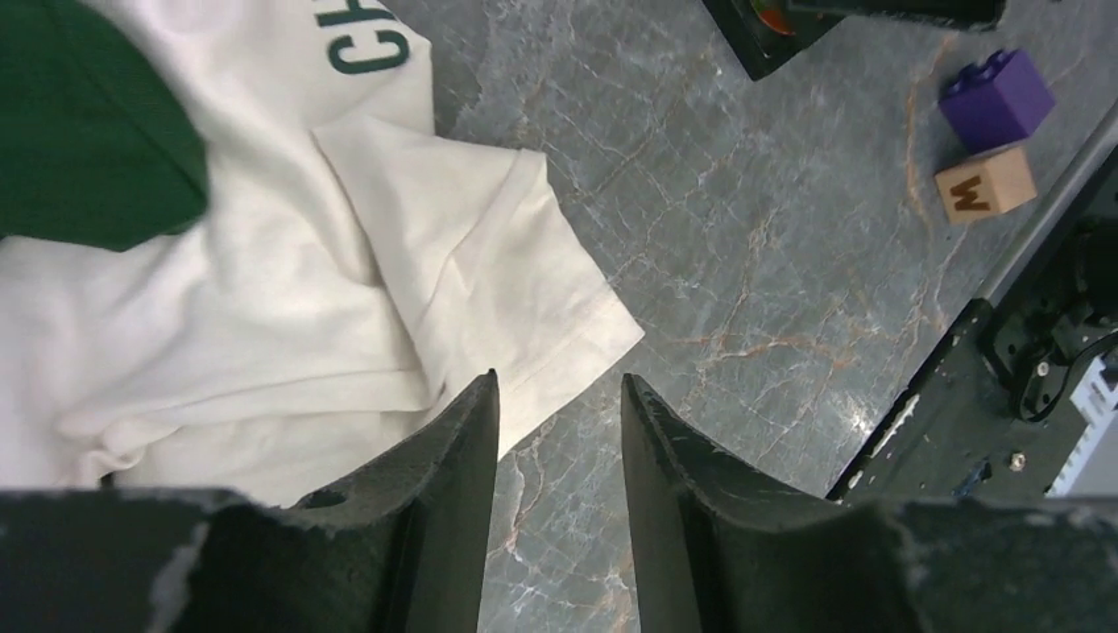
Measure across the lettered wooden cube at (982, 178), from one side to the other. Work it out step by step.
Actual size ≈ 3.2 cm
Opposite edges: (976, 158), (995, 214)
Size in the image = sqrt((995 - 976)^2 + (214 - 158)^2) = 59 px
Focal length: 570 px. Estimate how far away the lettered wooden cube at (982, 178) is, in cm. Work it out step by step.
Distance = focal length * actual size / size in the image = 570 * 3.2 / 59 = 30.9 cm
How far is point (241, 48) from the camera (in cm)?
18.6
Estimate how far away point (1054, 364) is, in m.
0.330
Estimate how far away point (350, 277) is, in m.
0.192
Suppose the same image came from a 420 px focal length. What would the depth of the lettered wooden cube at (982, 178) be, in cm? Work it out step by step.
Distance = focal length * actual size / size in the image = 420 * 3.2 / 59 = 22.8 cm
